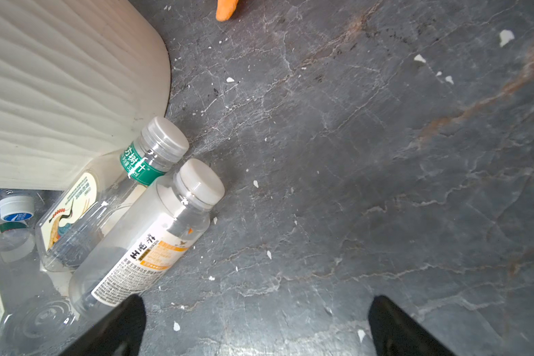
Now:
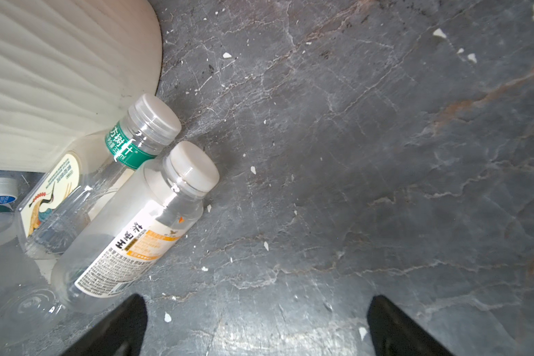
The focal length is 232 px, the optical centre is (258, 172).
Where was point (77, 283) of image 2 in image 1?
[94, 293]
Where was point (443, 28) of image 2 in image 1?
[423, 54]
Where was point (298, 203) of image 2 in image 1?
[298, 213]
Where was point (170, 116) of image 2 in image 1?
[178, 136]
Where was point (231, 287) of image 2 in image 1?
[237, 295]
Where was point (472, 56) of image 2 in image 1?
[449, 78]
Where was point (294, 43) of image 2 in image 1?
[291, 68]
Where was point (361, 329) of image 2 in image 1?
[360, 331]
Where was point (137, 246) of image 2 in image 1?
[150, 256]
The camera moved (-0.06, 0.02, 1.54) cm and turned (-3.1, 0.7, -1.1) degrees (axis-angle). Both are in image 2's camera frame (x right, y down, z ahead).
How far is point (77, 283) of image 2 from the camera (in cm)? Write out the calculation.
Match in image 1: (94, 293)
Lens distortion: small, but non-square pixels can throw off triangulation
Depth by eye: about 17.1 cm
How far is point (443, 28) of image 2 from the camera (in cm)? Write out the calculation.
Match in image 1: (423, 54)
Lens distortion: small, but non-square pixels can throw off triangulation
Depth by eye: about 15.0 cm
